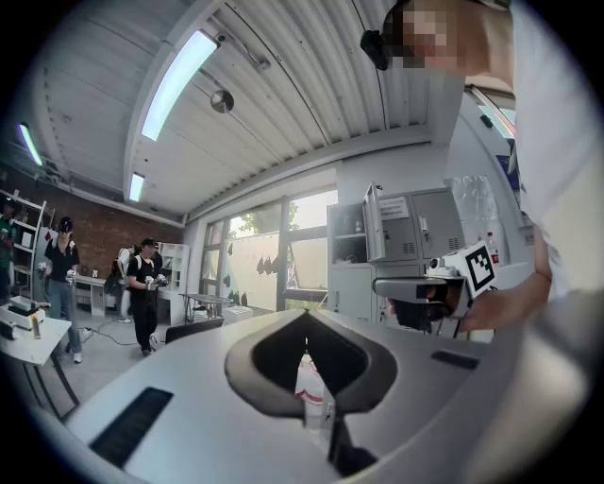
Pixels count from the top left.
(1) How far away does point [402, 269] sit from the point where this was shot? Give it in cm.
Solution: The depth is 76.0 cm.
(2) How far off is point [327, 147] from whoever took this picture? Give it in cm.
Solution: About 165.1 cm.
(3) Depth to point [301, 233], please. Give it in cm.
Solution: It's 203.3 cm away.
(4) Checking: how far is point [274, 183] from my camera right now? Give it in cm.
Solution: Around 211.1 cm.
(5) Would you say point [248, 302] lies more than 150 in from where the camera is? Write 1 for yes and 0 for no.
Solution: 0
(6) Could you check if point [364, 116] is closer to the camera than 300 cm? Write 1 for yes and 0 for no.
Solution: 1
